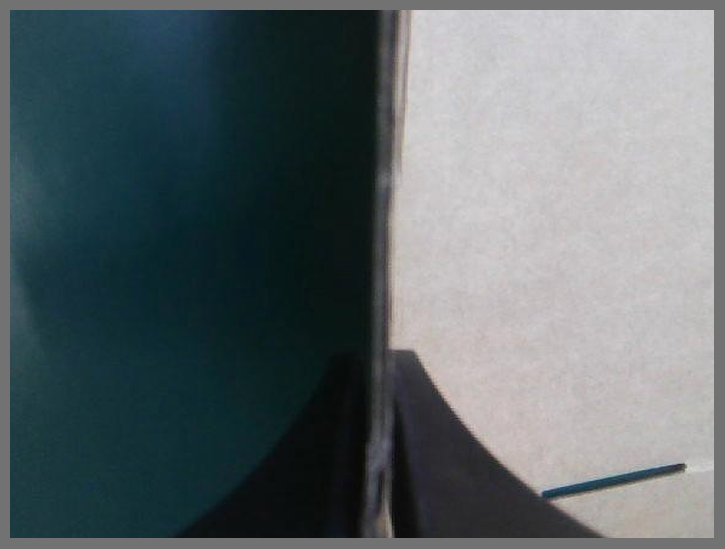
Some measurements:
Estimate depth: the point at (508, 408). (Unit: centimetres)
18.5 cm
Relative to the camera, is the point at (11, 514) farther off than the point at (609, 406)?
no
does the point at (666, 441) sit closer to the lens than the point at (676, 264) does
no
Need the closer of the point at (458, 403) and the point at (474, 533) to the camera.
the point at (474, 533)
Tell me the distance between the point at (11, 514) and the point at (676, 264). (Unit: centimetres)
18.9 cm
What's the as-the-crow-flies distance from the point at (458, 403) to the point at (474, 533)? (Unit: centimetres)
11.7 cm
